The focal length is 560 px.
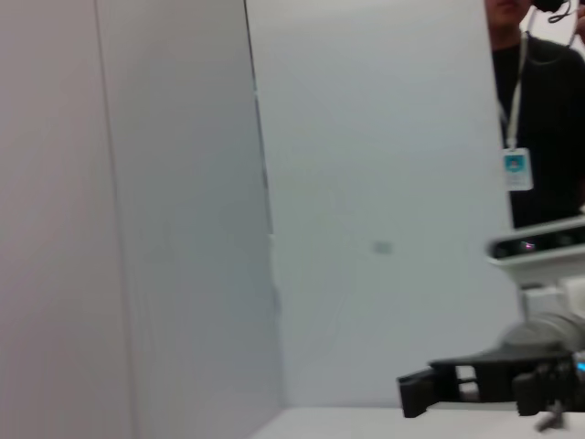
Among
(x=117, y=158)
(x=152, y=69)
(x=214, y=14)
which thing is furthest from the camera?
(x=214, y=14)

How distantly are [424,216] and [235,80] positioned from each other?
391mm

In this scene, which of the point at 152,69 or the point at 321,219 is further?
the point at 321,219

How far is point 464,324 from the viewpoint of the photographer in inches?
35.62

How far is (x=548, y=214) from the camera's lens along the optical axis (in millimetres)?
1312

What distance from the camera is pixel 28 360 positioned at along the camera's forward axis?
1.637 feet

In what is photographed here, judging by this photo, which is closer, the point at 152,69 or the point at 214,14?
the point at 152,69

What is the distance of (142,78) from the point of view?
0.71 meters

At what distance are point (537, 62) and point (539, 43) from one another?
0.141ft

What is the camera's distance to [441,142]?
921 millimetres

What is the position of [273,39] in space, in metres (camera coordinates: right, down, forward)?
(-0.023, -0.329, 1.010)

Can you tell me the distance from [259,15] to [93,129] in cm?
51.5

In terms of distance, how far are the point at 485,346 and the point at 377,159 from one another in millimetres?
351

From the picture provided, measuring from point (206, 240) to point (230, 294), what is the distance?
4.05 inches

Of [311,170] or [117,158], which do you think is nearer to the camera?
[117,158]

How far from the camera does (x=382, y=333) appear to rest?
943mm

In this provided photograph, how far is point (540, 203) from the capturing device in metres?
1.31

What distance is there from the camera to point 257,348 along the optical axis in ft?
2.99

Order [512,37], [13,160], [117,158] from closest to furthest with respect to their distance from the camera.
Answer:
[13,160], [117,158], [512,37]

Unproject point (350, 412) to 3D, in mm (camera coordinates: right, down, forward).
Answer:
(105, 311, 915)

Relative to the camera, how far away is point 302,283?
99.0 cm

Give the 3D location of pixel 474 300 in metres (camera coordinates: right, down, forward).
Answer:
(0.303, 0.126, 0.902)

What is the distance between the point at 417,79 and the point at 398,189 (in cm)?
18.7
